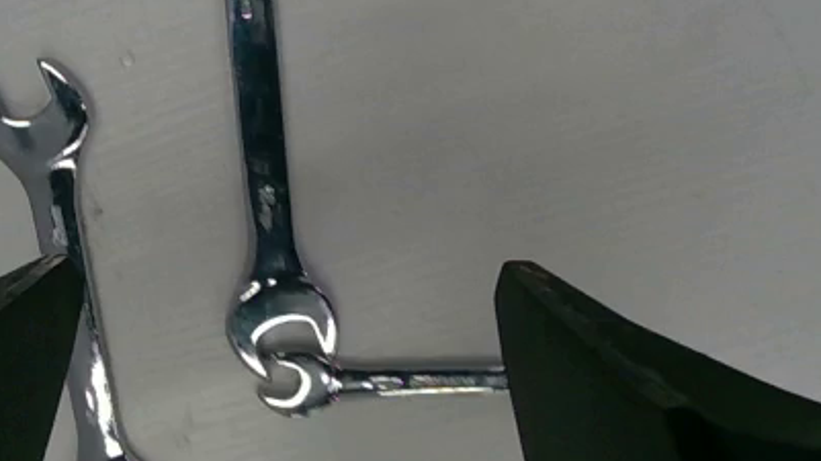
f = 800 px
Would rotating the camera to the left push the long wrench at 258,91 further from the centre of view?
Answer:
No.
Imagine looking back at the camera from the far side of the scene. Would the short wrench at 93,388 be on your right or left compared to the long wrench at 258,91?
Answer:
Right.
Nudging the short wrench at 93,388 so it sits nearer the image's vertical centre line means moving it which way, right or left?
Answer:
Right.
